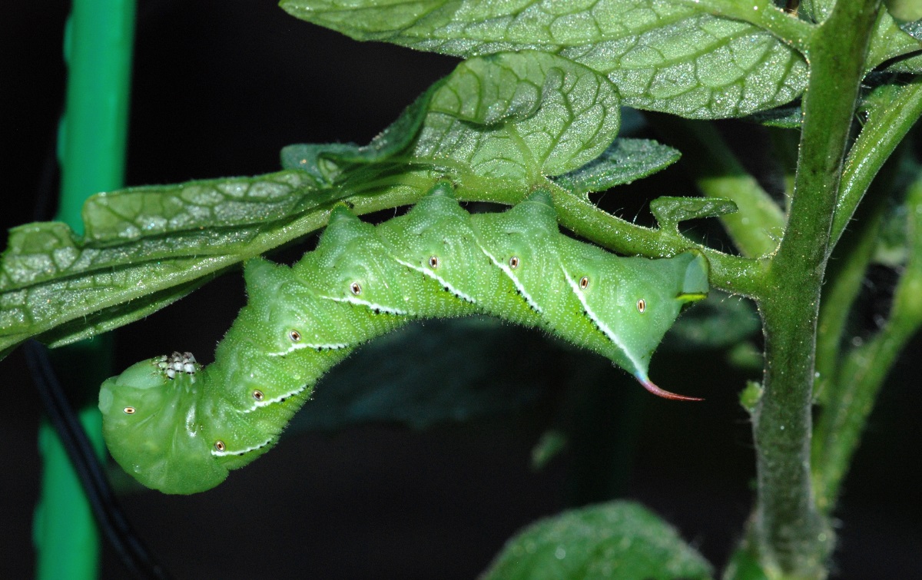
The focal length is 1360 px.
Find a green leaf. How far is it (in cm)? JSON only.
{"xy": [487, 125], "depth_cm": 15.0}
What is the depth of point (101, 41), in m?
0.17
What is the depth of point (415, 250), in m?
0.17
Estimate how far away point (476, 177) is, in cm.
15.6
